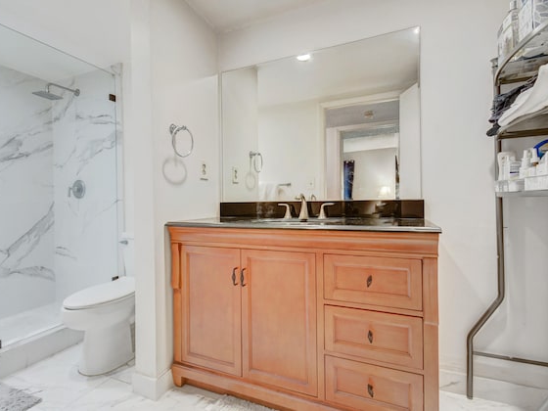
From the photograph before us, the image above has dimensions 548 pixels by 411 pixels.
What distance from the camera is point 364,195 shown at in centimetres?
179

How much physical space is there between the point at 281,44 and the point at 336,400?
205 cm

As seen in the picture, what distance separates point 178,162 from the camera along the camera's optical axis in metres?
1.70

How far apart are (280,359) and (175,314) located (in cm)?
64

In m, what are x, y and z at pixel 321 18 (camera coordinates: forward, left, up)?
(1.81, -0.30, 1.18)

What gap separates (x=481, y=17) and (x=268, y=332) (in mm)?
1918

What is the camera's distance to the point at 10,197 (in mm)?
2377

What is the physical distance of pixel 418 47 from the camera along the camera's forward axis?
1615 millimetres

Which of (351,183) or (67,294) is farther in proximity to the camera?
(67,294)

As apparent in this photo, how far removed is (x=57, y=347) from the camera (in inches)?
77.1

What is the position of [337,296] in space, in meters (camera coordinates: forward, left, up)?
(1.24, -0.27, -0.39)

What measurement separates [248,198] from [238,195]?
8 centimetres

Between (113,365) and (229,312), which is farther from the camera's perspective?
(113,365)

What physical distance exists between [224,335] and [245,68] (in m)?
1.74

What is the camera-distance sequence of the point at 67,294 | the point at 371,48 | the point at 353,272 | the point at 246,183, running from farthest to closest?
the point at 67,294 → the point at 246,183 → the point at 371,48 → the point at 353,272

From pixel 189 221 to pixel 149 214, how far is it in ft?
0.70

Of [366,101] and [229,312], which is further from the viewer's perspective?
[366,101]

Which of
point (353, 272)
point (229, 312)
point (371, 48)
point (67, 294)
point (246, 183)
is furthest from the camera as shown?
point (67, 294)

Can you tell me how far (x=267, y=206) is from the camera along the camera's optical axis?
2.04 metres

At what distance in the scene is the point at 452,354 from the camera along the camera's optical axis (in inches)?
61.0

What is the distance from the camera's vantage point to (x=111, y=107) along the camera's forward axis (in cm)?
245

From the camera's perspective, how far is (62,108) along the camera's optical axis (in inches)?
102

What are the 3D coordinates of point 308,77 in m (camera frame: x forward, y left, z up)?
(1.90, -0.23, 0.84)
